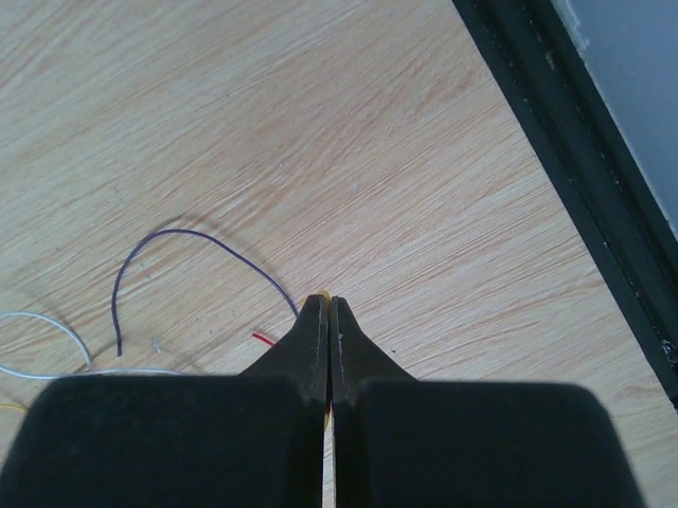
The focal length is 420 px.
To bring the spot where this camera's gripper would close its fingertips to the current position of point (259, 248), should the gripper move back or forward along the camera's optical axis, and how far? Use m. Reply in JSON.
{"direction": "forward", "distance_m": 0.079}

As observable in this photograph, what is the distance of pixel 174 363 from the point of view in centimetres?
23.6

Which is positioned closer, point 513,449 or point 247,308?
point 513,449

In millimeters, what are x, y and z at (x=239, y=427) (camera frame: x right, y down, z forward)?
(-9, 15, 37)

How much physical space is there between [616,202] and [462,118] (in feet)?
0.36

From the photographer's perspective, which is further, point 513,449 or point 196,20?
point 196,20

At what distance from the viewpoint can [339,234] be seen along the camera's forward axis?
228mm

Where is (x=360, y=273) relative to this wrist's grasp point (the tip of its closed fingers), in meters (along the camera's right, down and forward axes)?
(0.016, -0.009, 0.082)

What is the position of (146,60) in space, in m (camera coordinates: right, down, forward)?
(-0.100, -0.100, 0.211)

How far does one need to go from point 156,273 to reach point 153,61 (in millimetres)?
111

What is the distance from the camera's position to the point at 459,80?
21.8 centimetres

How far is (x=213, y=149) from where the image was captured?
0.22 m

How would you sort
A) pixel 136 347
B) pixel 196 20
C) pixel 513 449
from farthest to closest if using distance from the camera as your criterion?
pixel 136 347 → pixel 196 20 → pixel 513 449

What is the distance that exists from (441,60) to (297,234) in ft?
0.39

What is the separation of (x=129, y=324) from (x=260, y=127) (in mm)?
131

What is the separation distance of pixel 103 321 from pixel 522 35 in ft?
0.93

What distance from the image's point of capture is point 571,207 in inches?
9.37

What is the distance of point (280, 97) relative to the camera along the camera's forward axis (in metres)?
0.22

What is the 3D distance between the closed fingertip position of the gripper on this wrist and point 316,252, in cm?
8.3

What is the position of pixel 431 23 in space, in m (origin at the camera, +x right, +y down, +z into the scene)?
(0.047, -0.120, 0.213)

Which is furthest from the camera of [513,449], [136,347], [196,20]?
[136,347]

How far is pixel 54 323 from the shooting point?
23.0cm

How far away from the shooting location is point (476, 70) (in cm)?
21.7

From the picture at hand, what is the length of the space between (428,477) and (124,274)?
23.5 cm

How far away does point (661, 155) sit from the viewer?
9.29 inches

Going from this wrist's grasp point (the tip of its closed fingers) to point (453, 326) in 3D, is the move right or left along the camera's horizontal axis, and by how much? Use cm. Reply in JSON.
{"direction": "right", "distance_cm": 7.0}
